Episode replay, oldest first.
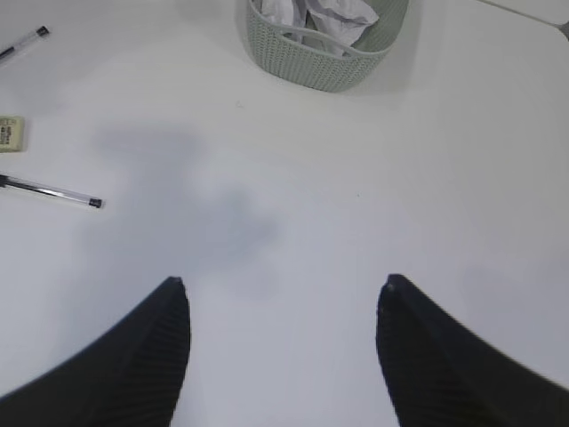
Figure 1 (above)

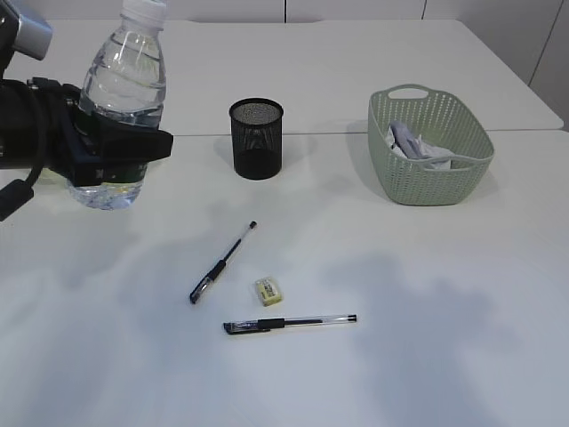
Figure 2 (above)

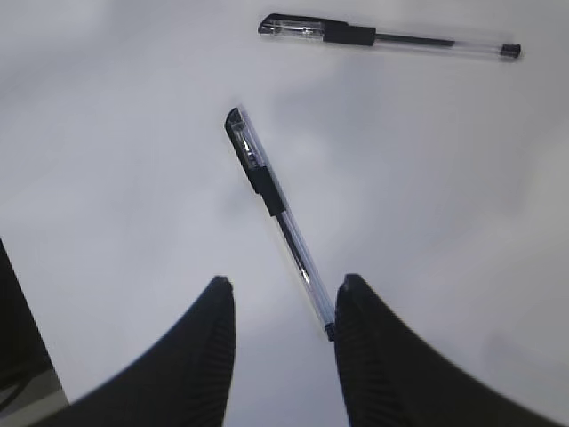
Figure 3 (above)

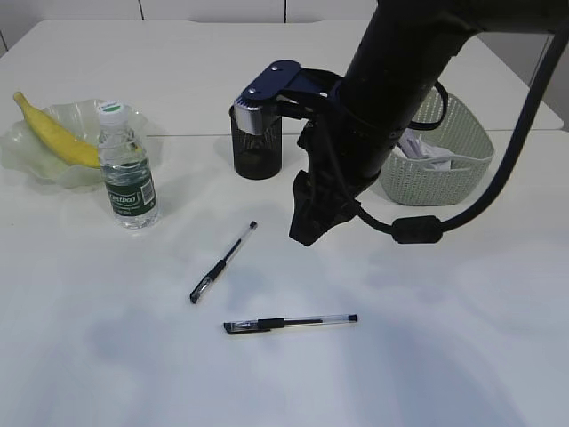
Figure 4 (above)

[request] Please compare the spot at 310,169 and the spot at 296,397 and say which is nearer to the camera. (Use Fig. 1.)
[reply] the spot at 296,397
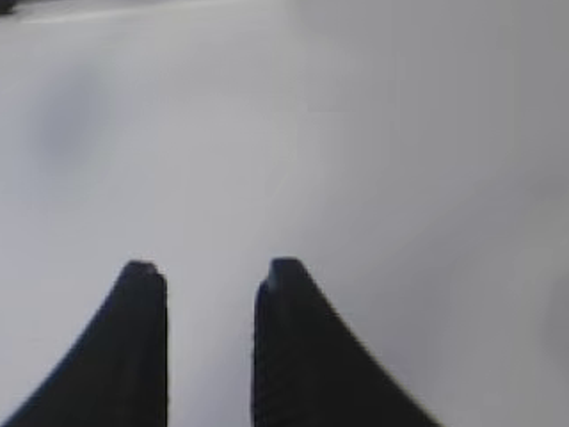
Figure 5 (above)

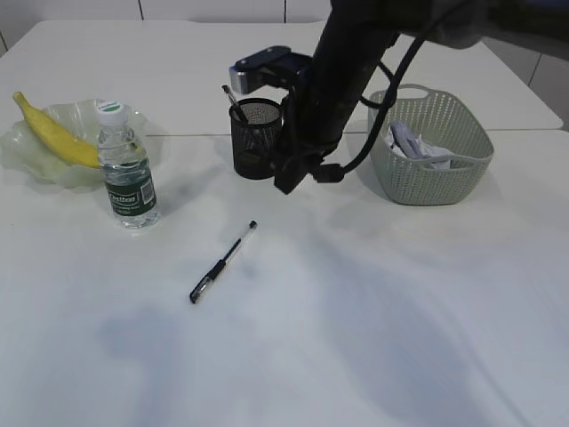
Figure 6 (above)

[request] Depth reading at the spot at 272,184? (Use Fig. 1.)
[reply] 43.9 cm
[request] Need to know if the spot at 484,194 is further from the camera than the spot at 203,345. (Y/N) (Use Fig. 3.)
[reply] Y
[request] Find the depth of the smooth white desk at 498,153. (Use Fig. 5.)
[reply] 23.3 cm
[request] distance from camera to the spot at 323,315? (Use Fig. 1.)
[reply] 40.5 cm
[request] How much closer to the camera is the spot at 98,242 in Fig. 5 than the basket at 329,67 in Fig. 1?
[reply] 18.6 cm
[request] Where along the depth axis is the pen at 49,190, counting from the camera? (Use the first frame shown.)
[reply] 39.7 cm
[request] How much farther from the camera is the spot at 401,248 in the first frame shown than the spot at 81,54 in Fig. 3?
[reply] 16.3 cm
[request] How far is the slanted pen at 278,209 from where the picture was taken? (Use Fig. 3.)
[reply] 26.3 cm
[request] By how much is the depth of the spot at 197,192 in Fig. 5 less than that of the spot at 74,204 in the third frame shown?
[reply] 4.3 cm
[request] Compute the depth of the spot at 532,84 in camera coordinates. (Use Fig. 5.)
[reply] 23.1 cm
